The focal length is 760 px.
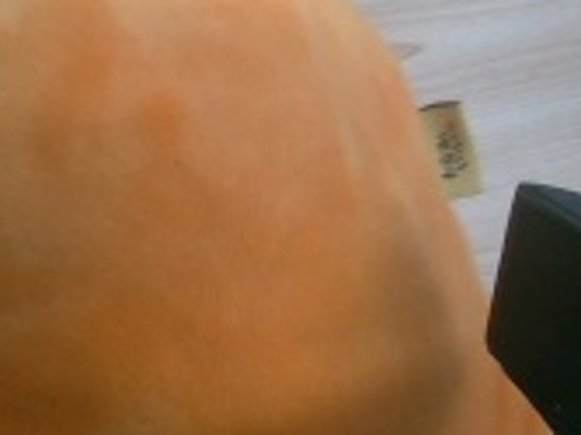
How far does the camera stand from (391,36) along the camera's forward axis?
0.742 feet

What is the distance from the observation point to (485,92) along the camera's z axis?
0.734ft

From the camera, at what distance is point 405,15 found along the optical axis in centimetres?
23.0

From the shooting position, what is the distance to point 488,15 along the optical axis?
23.6cm

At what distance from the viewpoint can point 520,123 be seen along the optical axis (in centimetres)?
22.1

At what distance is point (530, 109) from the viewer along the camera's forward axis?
224mm

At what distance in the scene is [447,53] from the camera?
0.227m

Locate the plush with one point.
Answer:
(126, 214)

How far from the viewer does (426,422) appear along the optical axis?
0.166m

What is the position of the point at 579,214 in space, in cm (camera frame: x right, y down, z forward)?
(3.3, -0.1, 9.8)
